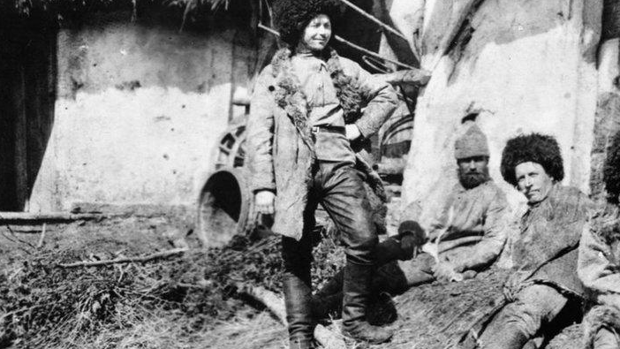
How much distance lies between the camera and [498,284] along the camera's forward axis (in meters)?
4.50

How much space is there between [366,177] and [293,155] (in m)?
0.50

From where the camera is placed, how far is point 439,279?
4.92 m

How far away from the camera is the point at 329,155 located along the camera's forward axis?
4162 mm

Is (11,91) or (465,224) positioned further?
(11,91)

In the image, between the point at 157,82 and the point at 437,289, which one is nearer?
the point at 437,289

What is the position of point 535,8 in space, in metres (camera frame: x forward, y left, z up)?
(5.75, -1.73, 1.27)

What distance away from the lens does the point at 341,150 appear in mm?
4190

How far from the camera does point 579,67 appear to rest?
5442 millimetres

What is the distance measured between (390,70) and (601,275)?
4333 millimetres

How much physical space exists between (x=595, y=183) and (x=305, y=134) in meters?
2.31

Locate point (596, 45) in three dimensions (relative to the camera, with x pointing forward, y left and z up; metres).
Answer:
(5.46, -2.09, 0.94)

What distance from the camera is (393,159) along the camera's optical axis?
705 centimetres

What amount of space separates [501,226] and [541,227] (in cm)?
100

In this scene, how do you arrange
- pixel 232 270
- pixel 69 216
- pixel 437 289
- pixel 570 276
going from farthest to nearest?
pixel 69 216 > pixel 232 270 > pixel 437 289 > pixel 570 276

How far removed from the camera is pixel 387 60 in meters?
6.80

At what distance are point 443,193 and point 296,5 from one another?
2.68 m

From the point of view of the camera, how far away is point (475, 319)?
4.05 meters

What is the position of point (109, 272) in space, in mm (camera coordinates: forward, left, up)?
(5499, 1429, -700)

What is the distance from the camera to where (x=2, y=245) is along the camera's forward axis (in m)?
7.61

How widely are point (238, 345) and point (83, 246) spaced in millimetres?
2652

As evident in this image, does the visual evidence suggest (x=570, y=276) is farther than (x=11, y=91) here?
No

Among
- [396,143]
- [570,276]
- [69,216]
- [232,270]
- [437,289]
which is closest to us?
[570,276]
